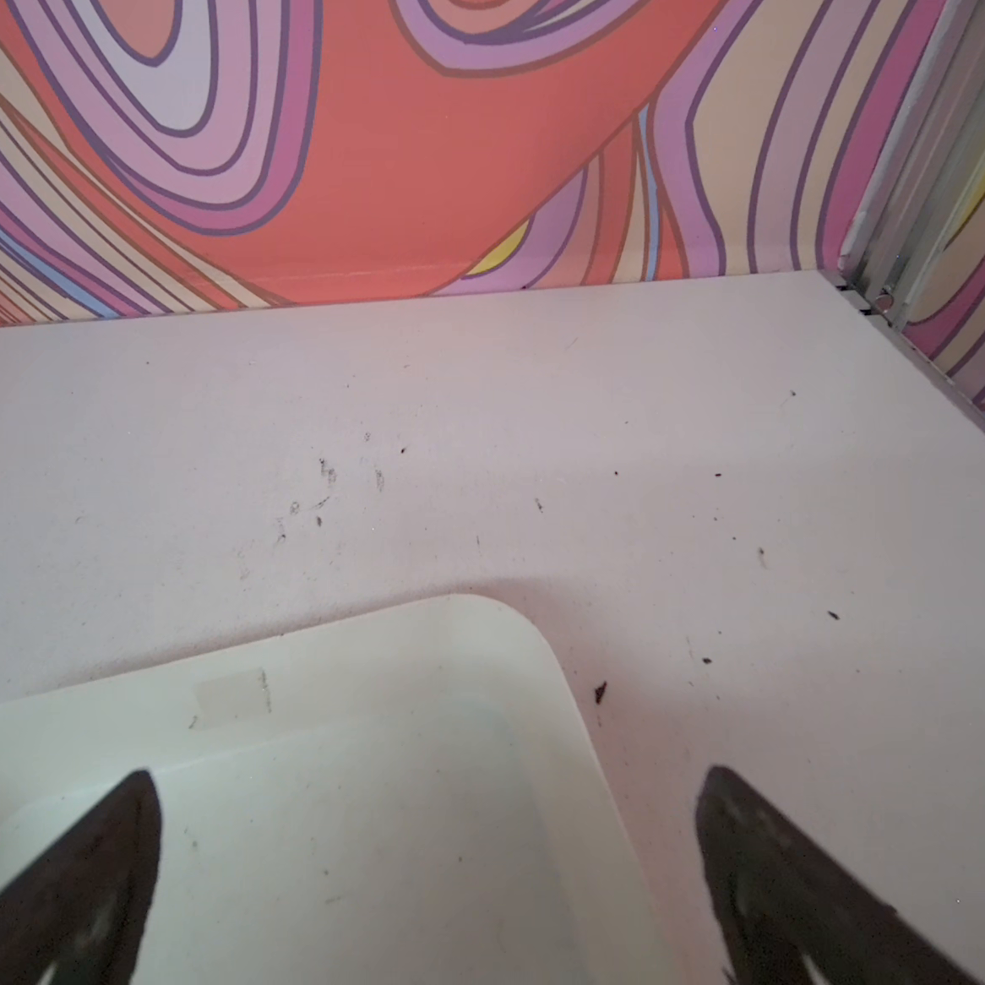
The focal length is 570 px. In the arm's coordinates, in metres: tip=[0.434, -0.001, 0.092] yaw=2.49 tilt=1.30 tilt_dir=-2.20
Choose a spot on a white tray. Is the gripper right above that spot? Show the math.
White tray: pixel (398, 839)
Where the gripper would land: (441, 926)
Gap right in the picture ≈ -0.012 m
Gap up in the picture ≈ 0.020 m
Picture right, in the arm's axes = (cos(yaw), sin(yaw)) = (cos(2.49), sin(2.49)) = (-0.795, 0.606)
Picture up, in the arm's axes = (-sin(yaw), cos(yaw)) = (-0.606, -0.795)
Move = gap right × picture right + gap up × picture up = -0.012 × (-0.795, 0.606) + 0.020 × (-0.606, -0.795) = (-0.003, -0.023) m
Target = tip + move = (0.434, -0.001) + (-0.003, -0.023) = (0.431, -0.024) m
Distance to move = √((-0.003)² + (-0.023)²) = 0.023 m
Lined up (within 0.02 m)? 0.023 ≥ 0.02, so no
